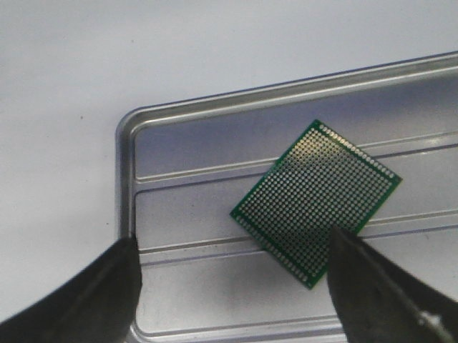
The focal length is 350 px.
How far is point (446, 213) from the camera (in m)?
0.192
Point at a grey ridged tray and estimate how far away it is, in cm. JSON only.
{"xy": [187, 113], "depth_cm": 23.6}
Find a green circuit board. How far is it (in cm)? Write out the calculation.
Pixel: (315, 201)
Endpoints: (269, 252), (357, 147)
Span in pixels = √((357 - 269)² + (252 - 147)²) = 137 px
Physical span ≈ 8.2 cm
Depth = focal length × physical span / span in pixels = 350 × 8.2 / 137 = 20.9 cm
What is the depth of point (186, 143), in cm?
22.9
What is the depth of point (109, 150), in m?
0.239
